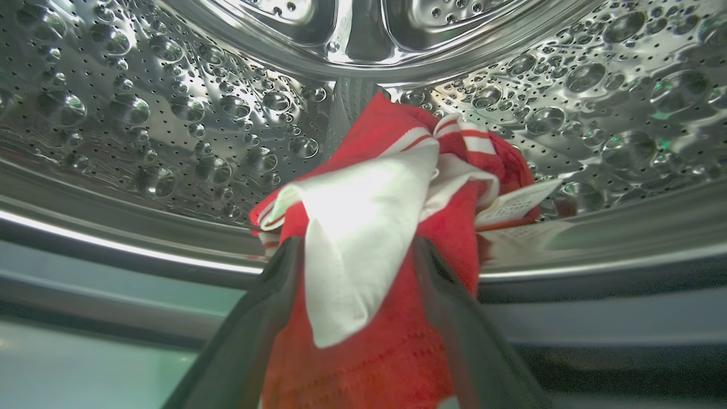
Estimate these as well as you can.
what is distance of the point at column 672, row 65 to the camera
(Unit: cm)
about 17.9 centimetres
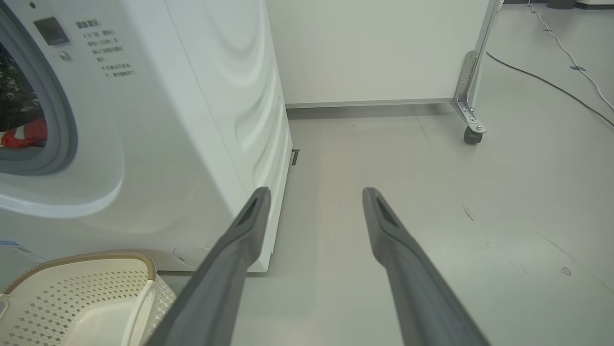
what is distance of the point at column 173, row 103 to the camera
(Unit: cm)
about 22.4 centimetres
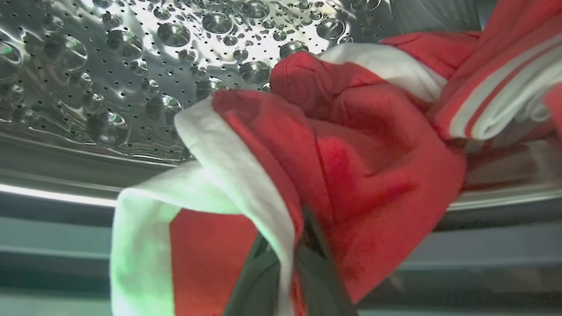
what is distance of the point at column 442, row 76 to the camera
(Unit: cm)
about 15.9 centimetres
